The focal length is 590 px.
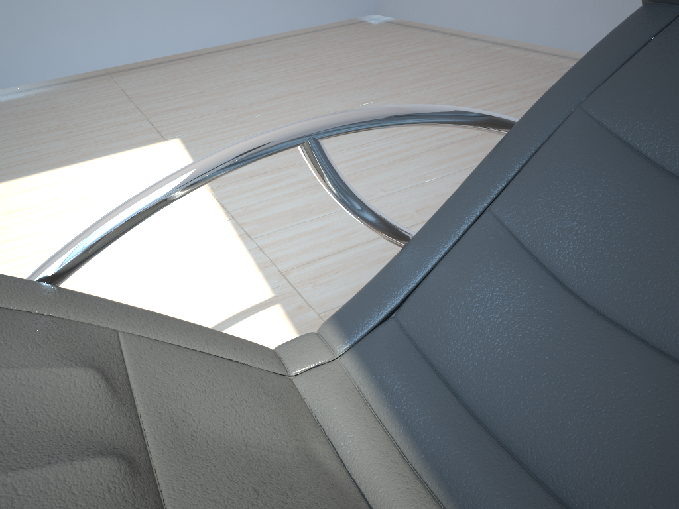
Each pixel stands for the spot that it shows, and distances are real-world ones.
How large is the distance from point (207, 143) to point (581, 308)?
7.72 feet

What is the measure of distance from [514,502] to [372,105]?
2640 mm

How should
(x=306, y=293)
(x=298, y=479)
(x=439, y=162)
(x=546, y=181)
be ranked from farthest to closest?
(x=439, y=162), (x=306, y=293), (x=546, y=181), (x=298, y=479)

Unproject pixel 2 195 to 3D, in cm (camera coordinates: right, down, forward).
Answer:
(-143, -25, 249)

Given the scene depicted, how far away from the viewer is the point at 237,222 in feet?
6.71

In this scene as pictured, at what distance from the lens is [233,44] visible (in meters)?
4.72

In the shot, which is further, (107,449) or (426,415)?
(426,415)

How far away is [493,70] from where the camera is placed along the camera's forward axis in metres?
3.37

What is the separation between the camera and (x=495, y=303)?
2.50 ft

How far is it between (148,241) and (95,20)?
2961 mm

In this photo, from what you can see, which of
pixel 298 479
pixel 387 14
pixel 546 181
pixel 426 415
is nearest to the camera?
pixel 298 479

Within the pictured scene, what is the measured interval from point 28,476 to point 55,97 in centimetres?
406

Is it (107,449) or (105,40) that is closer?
(107,449)

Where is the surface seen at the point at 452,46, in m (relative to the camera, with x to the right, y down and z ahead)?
(0.77, -1.42, 4.00)

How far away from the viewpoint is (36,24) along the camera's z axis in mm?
4052

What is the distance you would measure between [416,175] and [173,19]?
307 cm

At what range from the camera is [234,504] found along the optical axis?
537 millimetres

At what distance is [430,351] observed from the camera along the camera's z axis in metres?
0.78

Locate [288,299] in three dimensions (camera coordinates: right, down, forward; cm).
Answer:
(-14, 12, 161)

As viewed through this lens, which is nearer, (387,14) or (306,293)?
(306,293)

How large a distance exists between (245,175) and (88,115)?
1.58m

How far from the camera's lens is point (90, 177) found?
2.57m

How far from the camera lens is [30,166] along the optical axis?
2776mm
